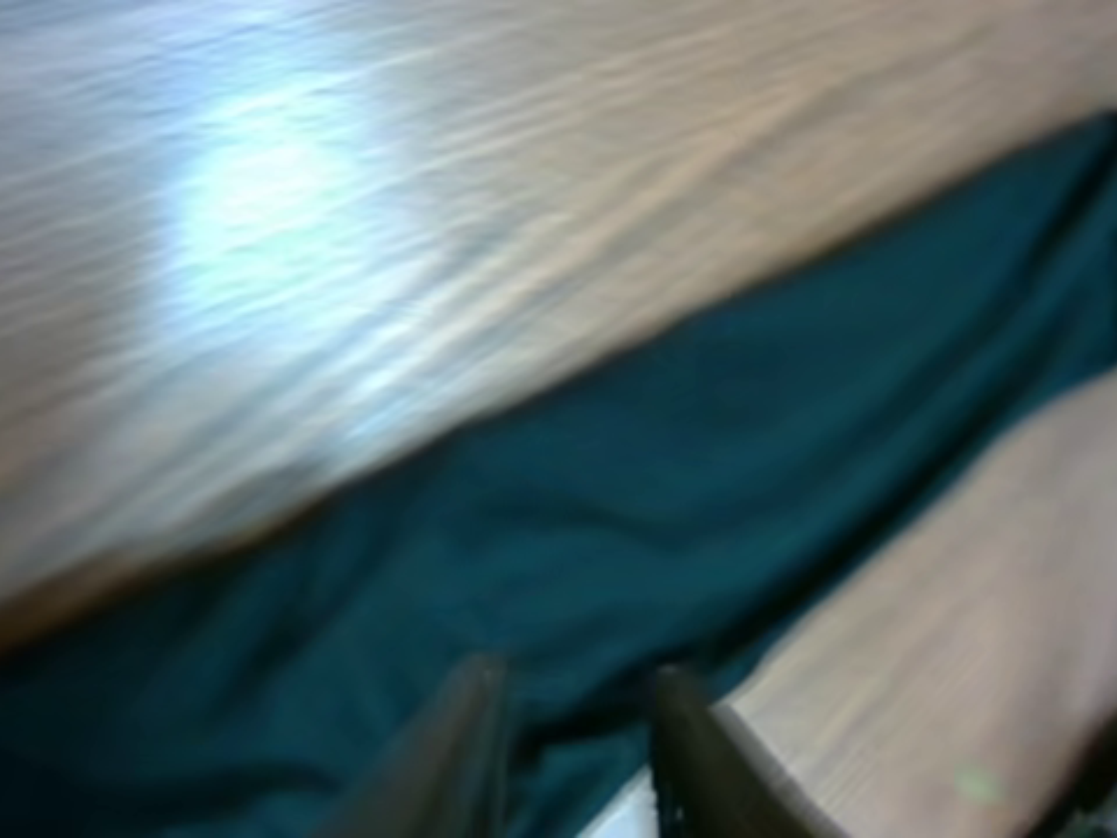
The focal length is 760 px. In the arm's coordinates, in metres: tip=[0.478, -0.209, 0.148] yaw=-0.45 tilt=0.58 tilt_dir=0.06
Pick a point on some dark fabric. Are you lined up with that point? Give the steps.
Dark fabric: at (615, 534)
Where the gripper would land: (326, 447)
Offset right in the picture ≈ 0.102 m
Offset up in the picture ≈ -0.044 m
Picture right, in the arm's axes = (cos(yaw), sin(yaw)) = (cos(-0.45), sin(-0.45)) = (0.900, -0.435)
Picture up, in the arm's axes = (-sin(yaw), cos(yaw)) = (0.435, 0.900)
Move = offset right × picture right + offset up × picture up = 0.102 × (0.900, -0.435) + (-0.044) × (0.435, 0.900) = (0.073, -0.084) m
Goal = tip + move = (0.478, -0.209) + (0.073, -0.084) = (0.551, -0.293) m
Length of the move = √(0.073² + (-0.084)²) = 0.111 m
Lined up (within 0.02 m)? 0.111 ≥ 0.02, so no
